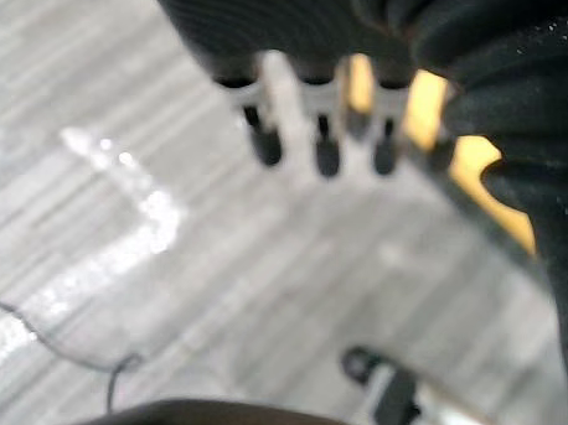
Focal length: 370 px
- Where along the depth axis is the spot at pixel (x=421, y=25), counting from the camera (cm)? Leave out the unit.
= 6.3
- Along the viewing direction, how far away is the spot at pixel (x=437, y=271) (cm)? Leave out the unit.
= 57.6
- Distance of the spot at pixel (x=148, y=295) relative to the spot at pixel (x=349, y=293) (cm)? Leave out the unit.
= 31.0
- The spot at pixel (x=148, y=295) — depth (cm)? Leave out the unit.
= 60.7
